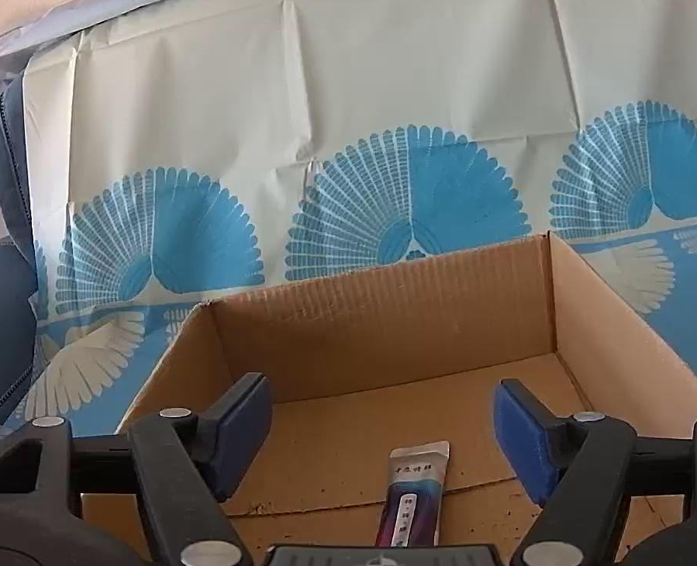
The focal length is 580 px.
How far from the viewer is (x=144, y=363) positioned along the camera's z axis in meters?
0.60

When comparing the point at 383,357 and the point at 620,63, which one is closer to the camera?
the point at 383,357

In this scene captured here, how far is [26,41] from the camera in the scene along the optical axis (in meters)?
0.70

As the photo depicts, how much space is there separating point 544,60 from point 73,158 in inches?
23.39

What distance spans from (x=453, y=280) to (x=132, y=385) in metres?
0.36

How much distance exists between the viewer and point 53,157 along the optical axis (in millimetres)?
675

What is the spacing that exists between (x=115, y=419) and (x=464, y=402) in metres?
0.34

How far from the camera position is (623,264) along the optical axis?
0.59 metres

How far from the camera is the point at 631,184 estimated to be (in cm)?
63.0

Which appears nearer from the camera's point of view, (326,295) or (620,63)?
(326,295)

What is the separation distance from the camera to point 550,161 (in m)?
0.64

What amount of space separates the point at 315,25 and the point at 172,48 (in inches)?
7.33

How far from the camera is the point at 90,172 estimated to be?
661 millimetres

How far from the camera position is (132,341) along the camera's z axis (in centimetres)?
62.6

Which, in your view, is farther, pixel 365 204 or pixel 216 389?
pixel 365 204

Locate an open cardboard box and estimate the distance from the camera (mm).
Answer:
(389, 307), 437 mm

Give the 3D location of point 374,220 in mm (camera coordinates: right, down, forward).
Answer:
(28, -69, 644)

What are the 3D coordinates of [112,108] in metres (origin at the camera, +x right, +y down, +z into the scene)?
(-0.303, -0.218, 0.672)
